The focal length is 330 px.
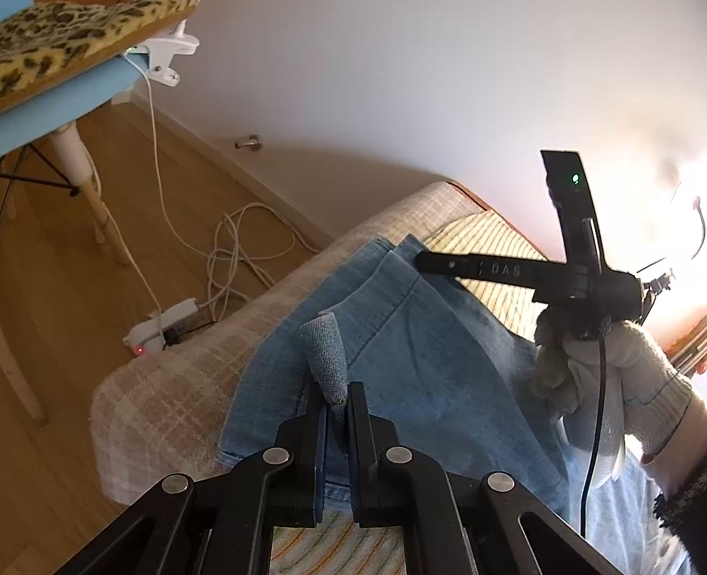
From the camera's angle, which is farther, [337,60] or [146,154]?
[146,154]

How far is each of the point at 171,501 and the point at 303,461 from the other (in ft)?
0.115

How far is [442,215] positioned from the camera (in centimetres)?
40.7

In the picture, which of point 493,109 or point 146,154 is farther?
point 146,154

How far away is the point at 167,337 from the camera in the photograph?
440mm

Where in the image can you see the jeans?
(427, 357)

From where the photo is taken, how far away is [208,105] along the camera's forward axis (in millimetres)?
770

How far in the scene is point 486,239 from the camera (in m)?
0.430

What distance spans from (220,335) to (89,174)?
42.6 cm

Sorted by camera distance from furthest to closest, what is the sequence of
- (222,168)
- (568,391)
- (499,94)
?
(222,168)
(499,94)
(568,391)

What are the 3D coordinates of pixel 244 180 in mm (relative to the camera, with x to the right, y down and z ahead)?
(-298, -300, 839)

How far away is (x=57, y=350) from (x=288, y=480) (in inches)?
23.43

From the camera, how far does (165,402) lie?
0.129 metres

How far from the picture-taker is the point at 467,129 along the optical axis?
1.785 feet

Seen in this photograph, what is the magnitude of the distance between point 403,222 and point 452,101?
1.202 ft

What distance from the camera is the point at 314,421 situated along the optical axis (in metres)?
0.090

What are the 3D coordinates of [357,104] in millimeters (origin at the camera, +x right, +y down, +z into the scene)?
(13, -385, 614)

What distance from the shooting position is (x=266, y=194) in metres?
0.827
